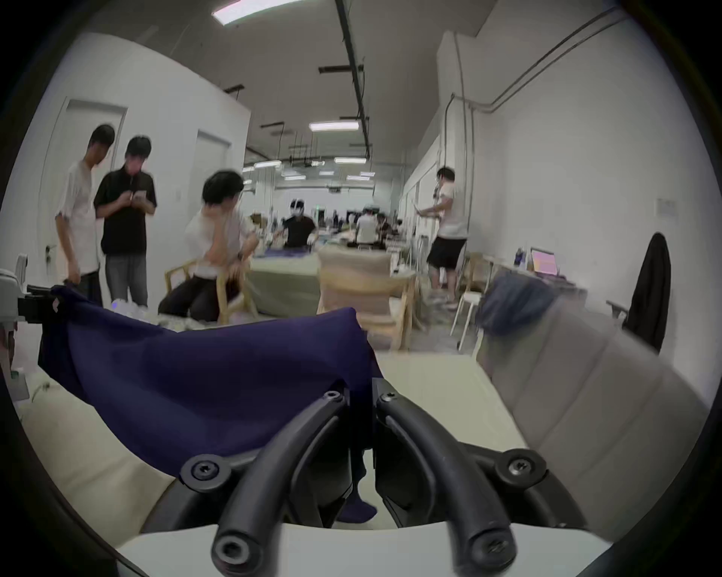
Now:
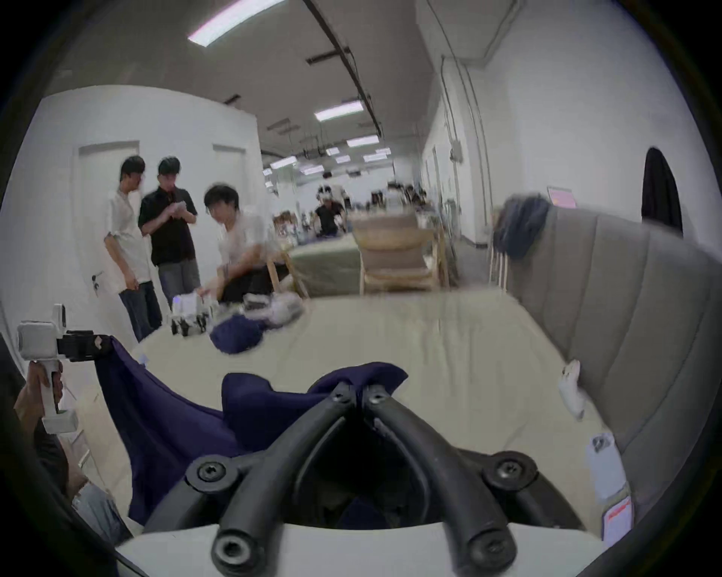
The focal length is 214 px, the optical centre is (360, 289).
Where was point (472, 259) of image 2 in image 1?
[437, 300]
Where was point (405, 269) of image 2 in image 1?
[367, 313]
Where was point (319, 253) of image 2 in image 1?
[281, 271]
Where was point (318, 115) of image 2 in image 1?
[313, 126]
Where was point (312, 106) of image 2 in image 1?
[310, 115]
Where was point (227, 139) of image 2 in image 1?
[215, 128]
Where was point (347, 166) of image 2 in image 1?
[329, 180]
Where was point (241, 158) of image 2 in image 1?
[224, 151]
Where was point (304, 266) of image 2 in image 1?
[260, 281]
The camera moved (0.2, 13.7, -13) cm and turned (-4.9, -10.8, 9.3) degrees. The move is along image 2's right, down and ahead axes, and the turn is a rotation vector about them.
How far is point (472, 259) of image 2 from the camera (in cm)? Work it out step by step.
Match in image 1: (437, 300)
Lens distortion: too large to triangulate
Depth by eye ≈ 269.9 cm
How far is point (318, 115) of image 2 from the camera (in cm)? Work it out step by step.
Match in image 1: (313, 126)
Lens distortion: too large to triangulate
Depth by eye ≈ 428.6 cm
